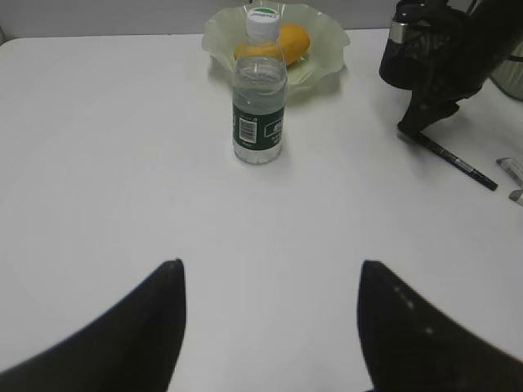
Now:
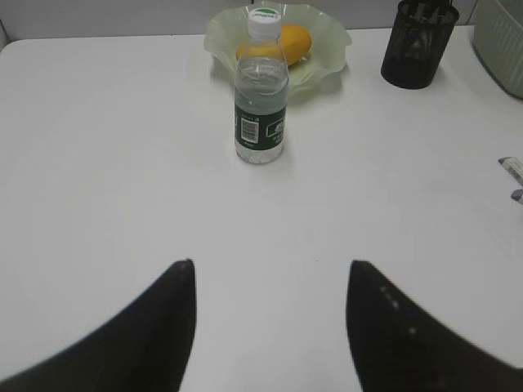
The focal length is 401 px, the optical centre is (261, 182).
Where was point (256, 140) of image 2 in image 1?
[254, 140]
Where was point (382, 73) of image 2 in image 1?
[380, 74]
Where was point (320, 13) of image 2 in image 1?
[319, 13]
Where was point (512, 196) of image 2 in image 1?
[510, 197]
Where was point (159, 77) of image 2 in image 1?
[157, 76]
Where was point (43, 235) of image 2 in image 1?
[39, 235]
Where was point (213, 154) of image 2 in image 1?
[211, 154]
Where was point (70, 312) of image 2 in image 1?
[66, 313]
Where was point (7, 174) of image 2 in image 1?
[3, 173]
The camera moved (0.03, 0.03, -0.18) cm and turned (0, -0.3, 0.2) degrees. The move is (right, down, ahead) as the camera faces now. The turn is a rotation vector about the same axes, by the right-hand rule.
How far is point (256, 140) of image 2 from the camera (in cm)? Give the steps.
Same point in image 1: (254, 140)
Lens distortion: small
With the camera's turn undone = (254, 140) rotated by (0, 0.3, -0.2) degrees = (256, 140)
Parallax in x = 256 − 256 = 0 px, too small to triangulate
Estimated depth ≈ 43.2 cm
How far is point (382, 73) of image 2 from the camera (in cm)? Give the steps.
Same point in image 1: (380, 74)
Lens distortion: small
With the camera's turn undone = (380, 74) rotated by (0, 0.3, -0.2) degrees = (382, 73)
Parallax in x = 382 − 382 = 0 px, too small to triangulate
Estimated depth ≈ 61.4 cm
